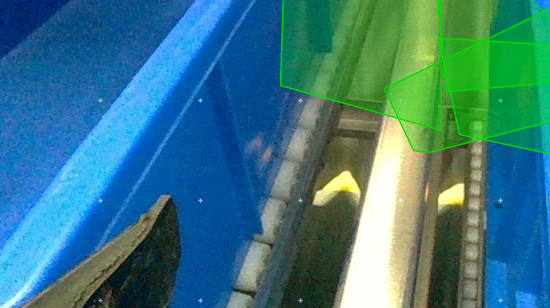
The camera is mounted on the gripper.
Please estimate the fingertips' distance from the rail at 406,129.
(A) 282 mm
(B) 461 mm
A
